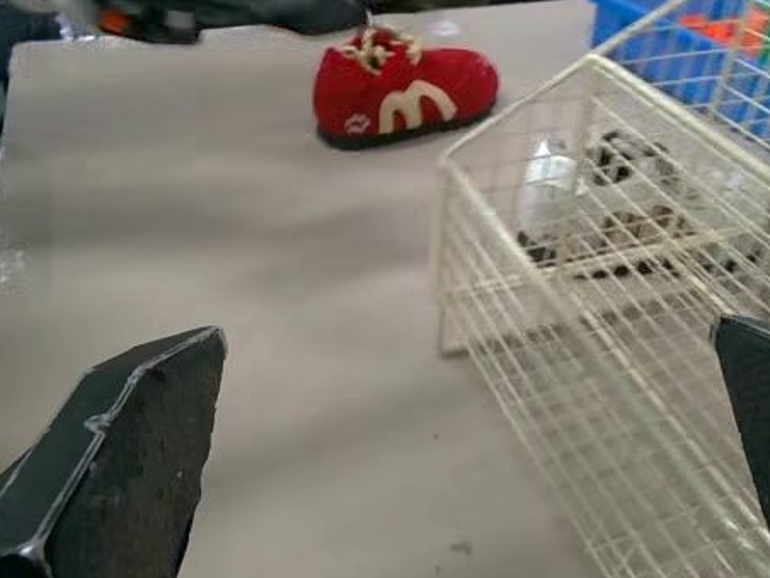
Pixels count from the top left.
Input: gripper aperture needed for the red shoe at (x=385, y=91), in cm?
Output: 7cm
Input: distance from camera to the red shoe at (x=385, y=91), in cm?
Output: 45cm
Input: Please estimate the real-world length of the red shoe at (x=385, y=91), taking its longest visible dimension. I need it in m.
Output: 0.13m
